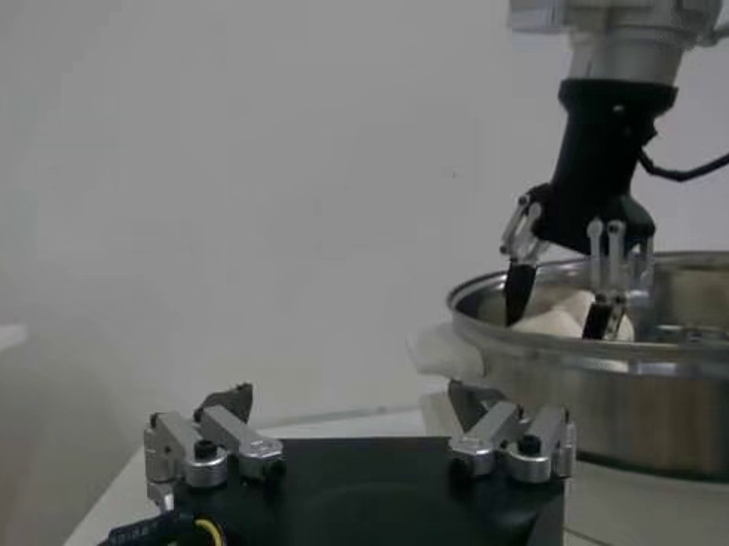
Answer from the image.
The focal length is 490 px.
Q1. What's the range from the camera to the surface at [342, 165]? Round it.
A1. 66 cm.

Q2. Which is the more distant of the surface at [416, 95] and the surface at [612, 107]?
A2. The surface at [416, 95].

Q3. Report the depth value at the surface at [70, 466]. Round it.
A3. 71 cm.

